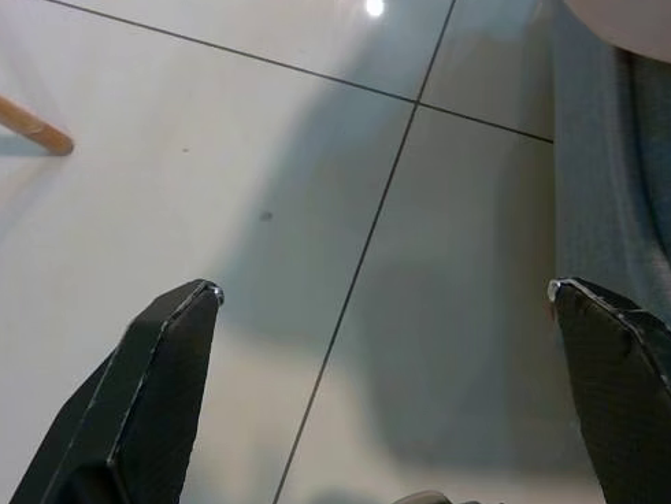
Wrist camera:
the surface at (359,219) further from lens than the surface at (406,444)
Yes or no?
Yes
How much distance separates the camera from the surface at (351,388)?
531 millimeters
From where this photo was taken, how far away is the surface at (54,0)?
706 millimeters
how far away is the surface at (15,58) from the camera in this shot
672 millimeters
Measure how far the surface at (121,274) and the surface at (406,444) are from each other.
330 millimeters
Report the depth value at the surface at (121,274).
581 millimeters
